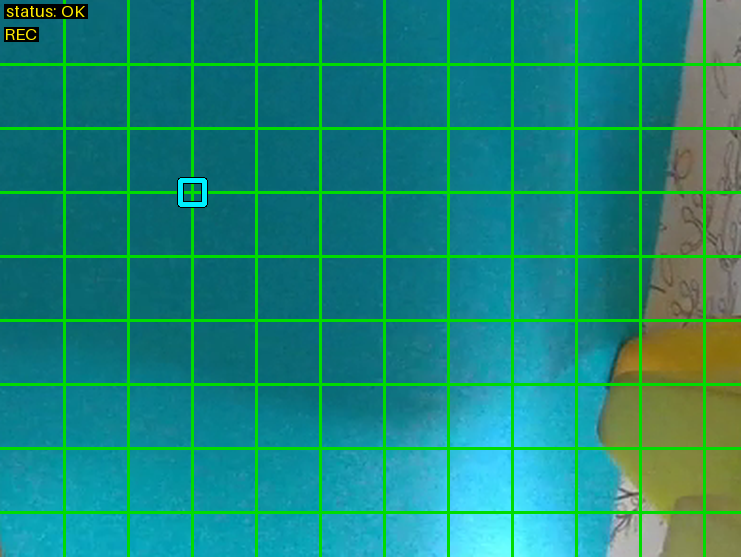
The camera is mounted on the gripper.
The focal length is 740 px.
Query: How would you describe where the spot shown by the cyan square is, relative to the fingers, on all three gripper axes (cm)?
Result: left by 1.8; up by 3.8; forward by 2.3
